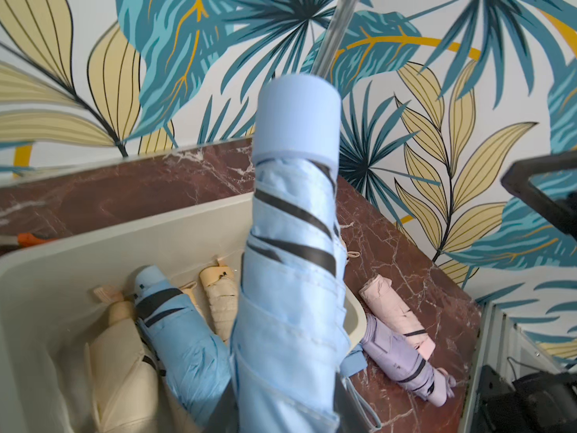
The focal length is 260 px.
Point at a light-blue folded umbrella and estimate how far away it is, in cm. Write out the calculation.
Location: (290, 264)
Endpoints: (241, 271), (344, 271)
Span in pixels = 344 - 241 = 103 px
Real span ~ 2.9 cm
Distance from the camera = focal length * real span / span in pixels = 260 * 2.9 / 103 = 7.3 cm
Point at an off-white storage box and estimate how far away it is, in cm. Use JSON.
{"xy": [30, 260], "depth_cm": 20.3}
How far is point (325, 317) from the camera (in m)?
0.068
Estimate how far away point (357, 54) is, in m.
0.699
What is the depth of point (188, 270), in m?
0.366
